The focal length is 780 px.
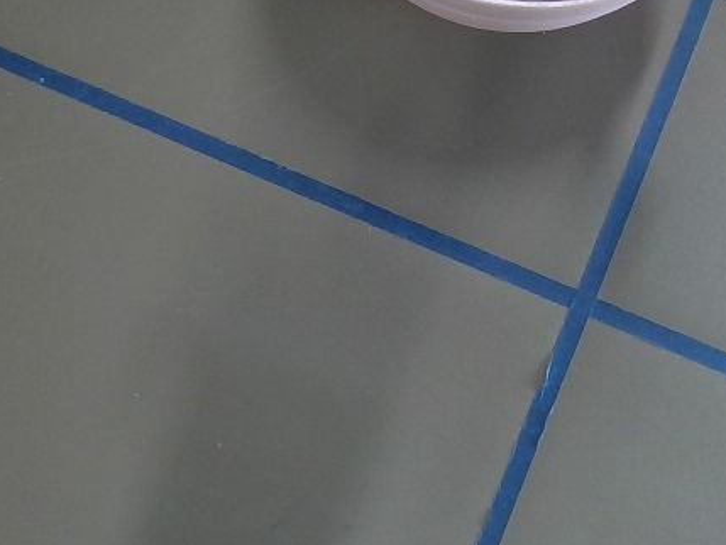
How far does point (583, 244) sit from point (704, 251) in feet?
0.196

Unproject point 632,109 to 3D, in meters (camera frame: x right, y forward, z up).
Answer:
(0.135, 0.382, 0.082)

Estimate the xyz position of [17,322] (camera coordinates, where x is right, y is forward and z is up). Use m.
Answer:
(-0.164, 0.384, -0.023)

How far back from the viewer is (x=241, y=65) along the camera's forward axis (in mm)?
391

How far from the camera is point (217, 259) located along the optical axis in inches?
15.11

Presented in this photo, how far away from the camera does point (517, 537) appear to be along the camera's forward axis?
0.368 meters

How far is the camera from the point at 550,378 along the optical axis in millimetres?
373

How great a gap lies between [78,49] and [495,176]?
21.8 cm

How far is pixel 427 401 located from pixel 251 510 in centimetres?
9.6

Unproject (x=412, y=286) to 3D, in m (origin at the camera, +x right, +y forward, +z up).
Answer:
(0.024, 0.379, -0.007)

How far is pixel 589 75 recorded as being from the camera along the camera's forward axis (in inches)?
15.14

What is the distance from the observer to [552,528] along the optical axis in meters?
0.368

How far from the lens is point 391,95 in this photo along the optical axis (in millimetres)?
387

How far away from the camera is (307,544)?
0.372 m

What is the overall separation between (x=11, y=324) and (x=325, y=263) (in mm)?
152

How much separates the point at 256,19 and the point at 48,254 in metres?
0.155

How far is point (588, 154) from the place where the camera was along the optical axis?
381 millimetres

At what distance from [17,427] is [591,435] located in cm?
27.0
